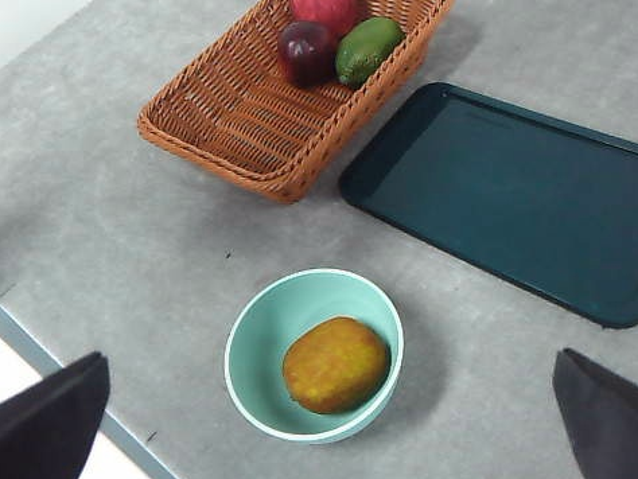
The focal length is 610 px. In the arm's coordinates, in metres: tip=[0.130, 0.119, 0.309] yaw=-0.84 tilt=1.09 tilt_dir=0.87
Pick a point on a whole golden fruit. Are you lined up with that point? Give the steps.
Whole golden fruit: pixel (337, 363)
Going straight down, the gripper lands: below the image
Offset right in the image ≈ -0.057 m
Offset up in the image ≈ 0.128 m
Image right, in the arm's axes = (cos(yaw), sin(yaw)) = (cos(-0.84), sin(-0.84)) = (0.667, -0.745)
Image up, in the arm's axes = (-sin(yaw), cos(yaw)) = (0.745, 0.667)
Move = offset right * image right + offset up * image up = -0.057 * (0.667, -0.745) + 0.128 * (0.745, 0.667) = (0.057, 0.128) m
Target = tip + move = (0.130, 0.119) + (0.057, 0.128) = (0.187, 0.247) m
Length of the move = sqrt(0.057^2 + 0.128^2) = 0.140 m
Lined up (within 0.02 m)? 0.140 >= 0.02, so no
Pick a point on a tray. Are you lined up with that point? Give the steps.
Tray: pixel (536, 201)
Going straight down, the gripper lands: below the image
Offset right in the image ≈ 0.098 m
Offset up in the image ≈ 0.272 m
Image right, in the arm's axes = (cos(yaw), sin(yaw)) = (cos(-0.84), sin(-0.84)) = (0.667, -0.745)
Image up, in the arm's axes = (-sin(yaw), cos(yaw)) = (0.745, 0.667)
Move = offset right * image right + offset up * image up = 0.098 * (0.667, -0.745) + 0.272 * (0.745, 0.667) = (0.268, 0.108) m
Target = tip + move = (0.130, 0.119) + (0.268, 0.108) = (0.398, 0.227) m
Length of the move = sqrt(0.268^2 + 0.108^2) = 0.289 m
Lined up (within 0.02 m)? 0.289 >= 0.02, so no
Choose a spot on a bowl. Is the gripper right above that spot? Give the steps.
Bowl: pixel (248, 367)
Going straight down, the gripper lands: below the image
Offset right in the image ≈ -0.121 m
Offset up in the image ≈ 0.135 m
Image right, in the arm's axes = (cos(yaw), sin(yaw)) = (cos(-0.84), sin(-0.84)) = (0.667, -0.745)
Image up, in the arm's axes = (-sin(yaw), cos(yaw)) = (0.745, 0.667)
Move = offset right * image right + offset up * image up = -0.121 * (0.667, -0.745) + 0.135 * (0.745, 0.667) = (0.020, 0.180) m
Target = tip + move = (0.130, 0.119) + (0.020, 0.180) = (0.150, 0.299) m
Length of the move = sqrt(0.020^2 + 0.180^2) = 0.181 m
Lined up (within 0.02 m)? 0.181 >= 0.02, so no
